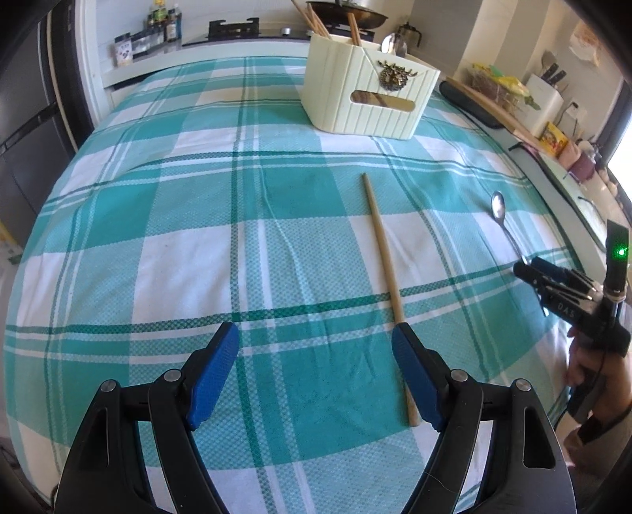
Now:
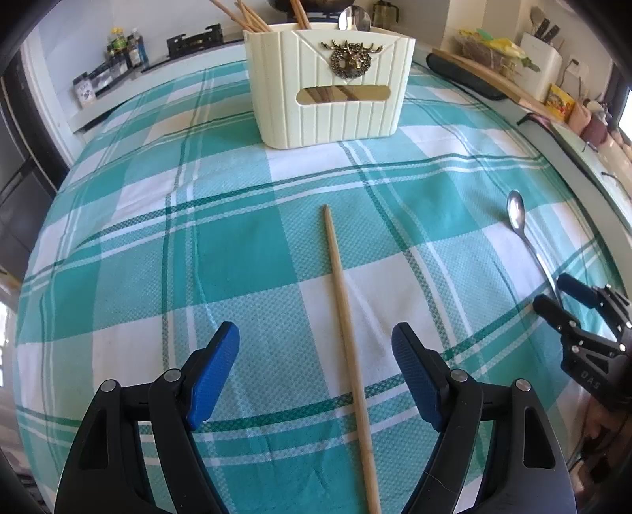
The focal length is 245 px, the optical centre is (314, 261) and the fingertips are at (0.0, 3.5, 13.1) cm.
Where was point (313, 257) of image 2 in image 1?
[357, 202]
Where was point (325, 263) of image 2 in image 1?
[365, 208]
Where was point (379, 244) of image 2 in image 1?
[401, 204]
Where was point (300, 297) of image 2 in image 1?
[349, 225]
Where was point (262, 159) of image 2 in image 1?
[313, 135]
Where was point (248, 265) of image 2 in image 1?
[309, 199]
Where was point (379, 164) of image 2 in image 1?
[399, 156]
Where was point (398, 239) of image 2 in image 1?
[414, 203]
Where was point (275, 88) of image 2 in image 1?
[336, 85]
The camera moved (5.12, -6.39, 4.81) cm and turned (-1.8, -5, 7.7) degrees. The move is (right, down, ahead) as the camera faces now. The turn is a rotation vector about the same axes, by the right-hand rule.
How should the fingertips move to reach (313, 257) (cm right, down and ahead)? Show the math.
In image 1: (357, 202)
Lens distortion: small
Corrected for the turn = (357, 202) rotated by (1.8, 5, -7.7) degrees = (371, 186)
Shift in y = 186 - 257 = -71 px
Pixels from centre = 186 - 261 = -75 px
Depth = (focal length · move down - pixels from centre · move ahead) / shift = (245 · (-6.39) - (-75) · 4.81) / (-71) = (-1565.55 - (-360.75)) / (-71) = -1204.8 / (-71) = 17.0 cm
Right of the camera = (x - centre x) · depth / focal length = (313 - 314) · 17.0 / 245 = -0.1 cm
Down from the camera = (y - centre y) · depth / focal length = (257 - 261) · 17.0 / 245 = -0.3 cm
Offset = (right, down, depth) - fingertips = (-0.1, -0.3, 17.0) - (0.0, 3.5, 13.1) = (-0.1, -3.8, 3.9) cm
Between the fingers? no
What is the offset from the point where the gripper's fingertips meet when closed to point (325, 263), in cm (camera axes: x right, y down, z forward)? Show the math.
In image 1: (365, 208)
Lens distortion: small
Corrected for the turn = (365, 208) rotated by (1.8, 5, -7.7) degrees = (380, 191)
Shift in y = 191 - 263 = -72 px
Pixels from centre = 191 - 261 = -70 px
Depth = (focal length · move down - pixels from centre · move ahead) / shift = (245 · (-6.39) - (-70) · 4.81) / (-72) = (-1565.55 - (-336.7)) / (-72) = -1228.85 / (-72) = 17.1 cm
Right of the camera = (x - centre x) · depth / focal length = (325 - 314) · 17.1 / 245 = 0.8 cm
Down from the camera = (y - centre y) · depth / focal length = (263 - 261) · 17.1 / 245 = 0.1 cm
Offset = (right, down, depth) - fingertips = (0.8, 0.1, 17.1) - (0.0, 3.5, 13.1) = (0.8, -3.4, 4.0) cm
Between the fingers? no
